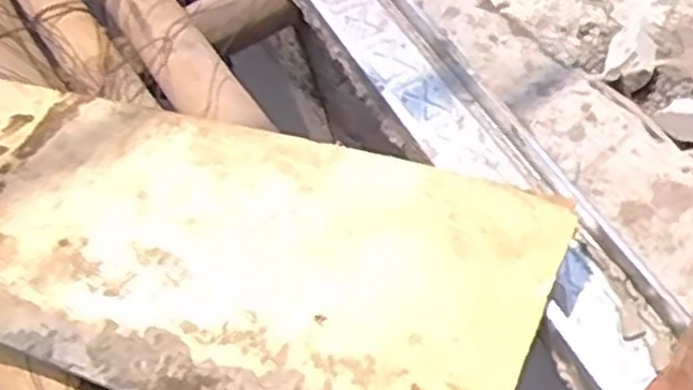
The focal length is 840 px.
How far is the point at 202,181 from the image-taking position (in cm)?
52.5

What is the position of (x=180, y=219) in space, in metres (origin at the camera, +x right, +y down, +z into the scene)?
(-0.094, 0.013, 0.516)

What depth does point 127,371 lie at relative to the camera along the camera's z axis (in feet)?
1.560

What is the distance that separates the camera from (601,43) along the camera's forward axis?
164.2 centimetres

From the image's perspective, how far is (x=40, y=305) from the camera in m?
0.485

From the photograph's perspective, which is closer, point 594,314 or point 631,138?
point 594,314

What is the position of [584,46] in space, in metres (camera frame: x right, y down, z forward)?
(0.481, -0.303, 1.653)

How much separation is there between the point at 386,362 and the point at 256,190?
0.134 metres

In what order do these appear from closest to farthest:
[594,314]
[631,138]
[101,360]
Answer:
[101,360]
[594,314]
[631,138]

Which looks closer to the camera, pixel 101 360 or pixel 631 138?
pixel 101 360

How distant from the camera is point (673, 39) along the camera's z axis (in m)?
1.642

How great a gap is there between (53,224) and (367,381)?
199 mm

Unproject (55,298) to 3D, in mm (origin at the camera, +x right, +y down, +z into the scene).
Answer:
(-153, 55, 490)

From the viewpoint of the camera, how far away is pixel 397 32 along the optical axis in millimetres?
728

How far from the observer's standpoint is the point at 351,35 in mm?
733

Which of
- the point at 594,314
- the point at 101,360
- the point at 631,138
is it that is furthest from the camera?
the point at 631,138

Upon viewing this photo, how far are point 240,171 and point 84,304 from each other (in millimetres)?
113

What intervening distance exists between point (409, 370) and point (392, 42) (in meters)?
0.336

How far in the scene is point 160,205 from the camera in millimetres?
518

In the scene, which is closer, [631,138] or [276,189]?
[276,189]

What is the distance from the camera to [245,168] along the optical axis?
1.743 ft

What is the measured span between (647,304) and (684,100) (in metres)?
1.024

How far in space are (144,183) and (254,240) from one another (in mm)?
72
